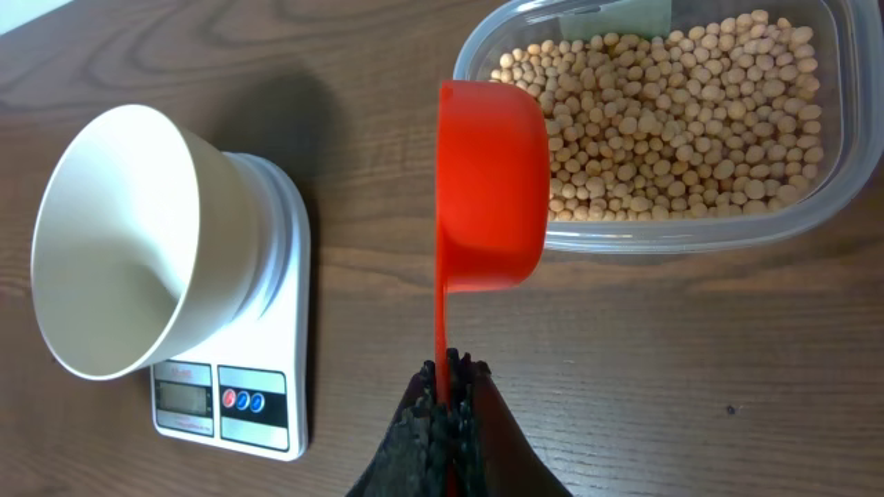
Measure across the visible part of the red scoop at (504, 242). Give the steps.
Actual size ≈ 2.5 cm
Edges: (437, 242), (542, 243)
Apparent size = √((542 - 437)² + (243 - 242)²) = 105 px
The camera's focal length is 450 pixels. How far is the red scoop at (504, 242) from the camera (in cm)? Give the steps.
Distance = focal length · actual size / apparent size = 450 · 2.5 / 105 = 10.7 cm
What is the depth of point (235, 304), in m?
0.286
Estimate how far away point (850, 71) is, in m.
0.158
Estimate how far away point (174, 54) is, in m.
0.433
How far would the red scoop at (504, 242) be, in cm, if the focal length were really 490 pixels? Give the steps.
Distance = focal length · actual size / apparent size = 490 · 2.5 / 105 = 11.7 cm
